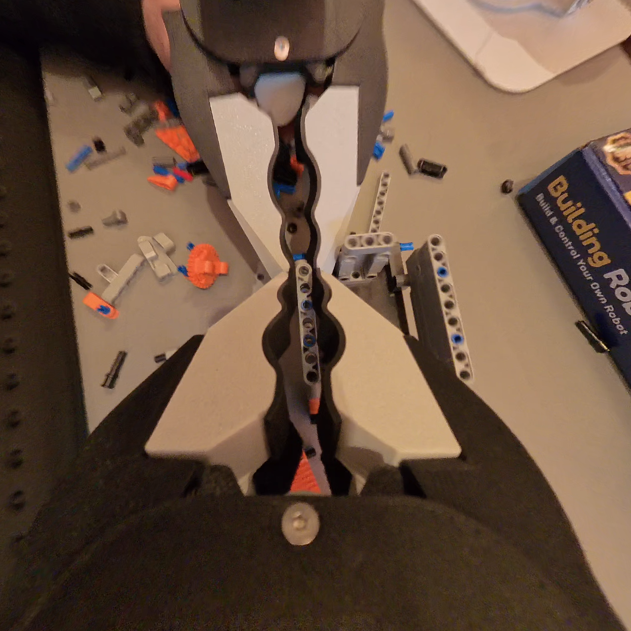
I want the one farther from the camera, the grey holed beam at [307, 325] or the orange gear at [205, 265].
The orange gear.
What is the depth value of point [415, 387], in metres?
0.079 m.
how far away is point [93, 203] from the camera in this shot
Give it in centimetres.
23.3 cm.
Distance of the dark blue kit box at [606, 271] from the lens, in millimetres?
210 mm.
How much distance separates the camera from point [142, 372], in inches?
8.3 in.
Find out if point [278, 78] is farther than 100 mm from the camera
Yes.
